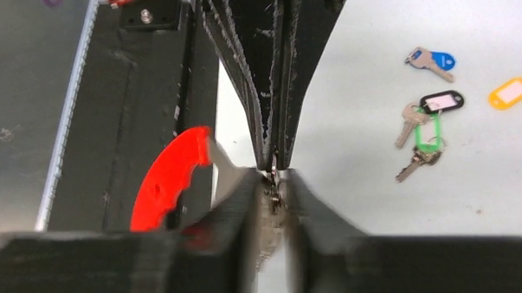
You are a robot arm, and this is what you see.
Input: If the gripper moved right, as seen from its wrist camera, would that carry it toward the yellow-tagged key at pixel column 514, row 91?
Output: yes
Input: To keep the yellow-tagged key at pixel column 514, row 91 in the shot while discarding one half, left or right, which half goes?
Output: left
